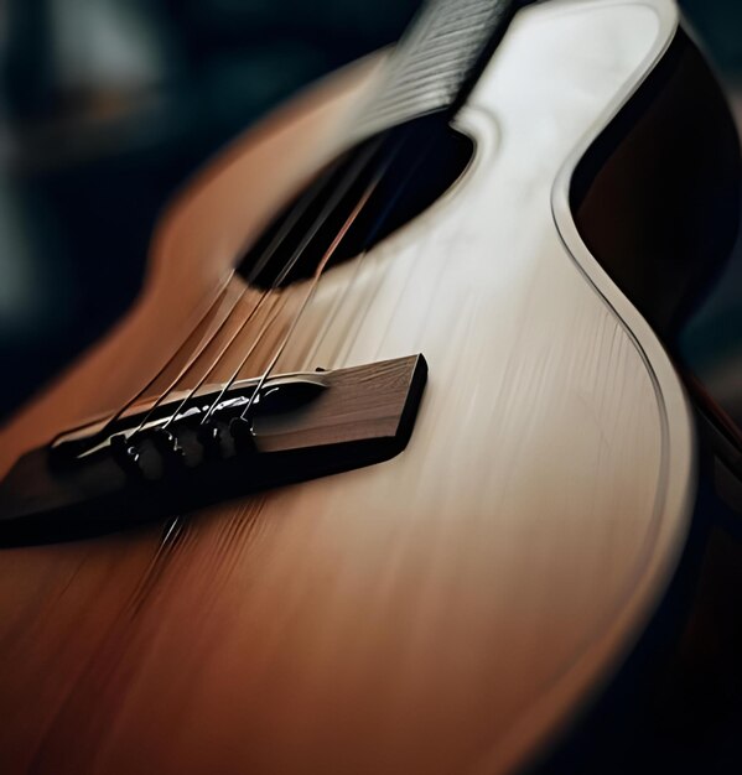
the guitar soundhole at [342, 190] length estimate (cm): 9.5
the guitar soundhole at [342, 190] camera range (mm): 523
